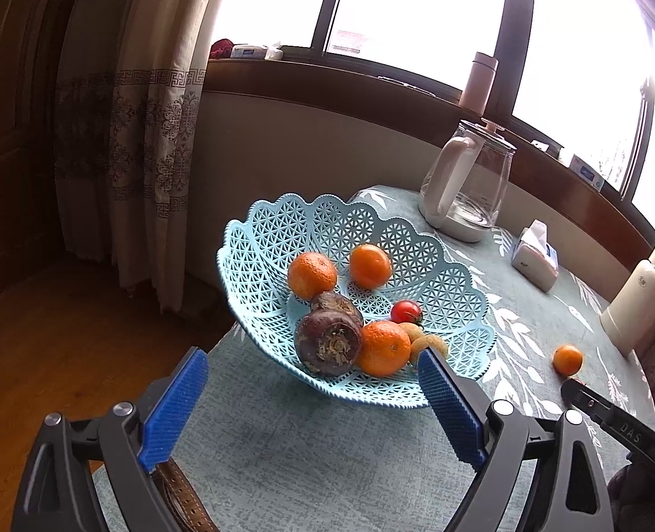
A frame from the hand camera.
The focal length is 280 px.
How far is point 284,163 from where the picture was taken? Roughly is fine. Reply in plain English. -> Somewhere near 727 millimeters.
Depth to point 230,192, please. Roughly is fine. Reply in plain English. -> It's about 827 millimeters away.
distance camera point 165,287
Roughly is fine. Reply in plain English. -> 912 millimeters from the camera.
